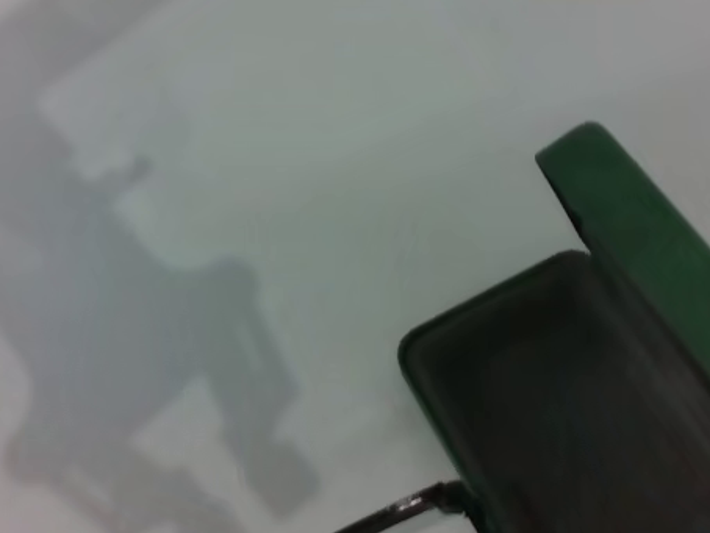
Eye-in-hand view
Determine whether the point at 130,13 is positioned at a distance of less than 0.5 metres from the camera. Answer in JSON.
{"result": true}
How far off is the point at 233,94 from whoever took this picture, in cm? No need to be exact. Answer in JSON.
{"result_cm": 32}
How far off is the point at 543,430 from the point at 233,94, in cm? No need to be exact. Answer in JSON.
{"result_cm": 16}
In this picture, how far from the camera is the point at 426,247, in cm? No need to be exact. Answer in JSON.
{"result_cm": 29}
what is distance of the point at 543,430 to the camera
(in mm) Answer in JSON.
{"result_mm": 241}
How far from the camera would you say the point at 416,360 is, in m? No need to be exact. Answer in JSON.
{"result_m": 0.26}
